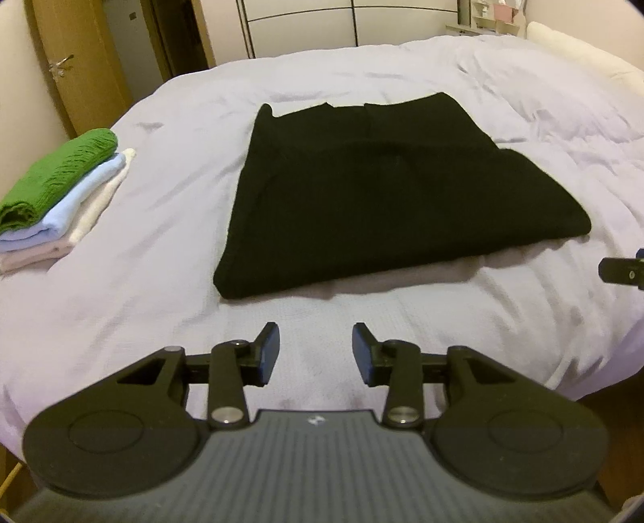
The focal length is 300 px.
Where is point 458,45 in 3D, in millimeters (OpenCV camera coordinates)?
(552, -839, 858)

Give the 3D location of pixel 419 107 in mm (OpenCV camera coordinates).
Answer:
(205, -306, 526)

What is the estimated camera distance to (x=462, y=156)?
356mm

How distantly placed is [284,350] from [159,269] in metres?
0.173

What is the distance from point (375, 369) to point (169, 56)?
3.340m

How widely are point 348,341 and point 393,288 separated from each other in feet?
0.202

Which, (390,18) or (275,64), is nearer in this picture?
(275,64)

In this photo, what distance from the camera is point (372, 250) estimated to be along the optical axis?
0.855 ft

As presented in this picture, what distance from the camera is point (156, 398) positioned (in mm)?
62

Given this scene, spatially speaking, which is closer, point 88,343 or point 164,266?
point 88,343

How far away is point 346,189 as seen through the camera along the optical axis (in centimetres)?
31.9

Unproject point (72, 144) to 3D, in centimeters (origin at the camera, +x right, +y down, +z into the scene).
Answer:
(-43.7, -20.6, 37.1)

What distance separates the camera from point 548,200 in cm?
28.3

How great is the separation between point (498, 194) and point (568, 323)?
167 millimetres

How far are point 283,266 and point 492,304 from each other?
0.186m

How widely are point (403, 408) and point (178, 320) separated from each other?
0.784 feet

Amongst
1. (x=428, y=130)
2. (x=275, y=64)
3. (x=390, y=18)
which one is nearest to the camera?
(x=428, y=130)

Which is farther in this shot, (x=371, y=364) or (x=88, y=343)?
(x=88, y=343)

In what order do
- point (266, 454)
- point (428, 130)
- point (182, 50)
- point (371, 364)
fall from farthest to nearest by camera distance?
1. point (182, 50)
2. point (428, 130)
3. point (371, 364)
4. point (266, 454)

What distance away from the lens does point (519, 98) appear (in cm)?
52.6

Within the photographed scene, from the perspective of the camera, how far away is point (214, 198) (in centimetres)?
38.2

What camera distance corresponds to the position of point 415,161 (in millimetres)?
348

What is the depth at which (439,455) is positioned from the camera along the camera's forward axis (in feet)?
0.156
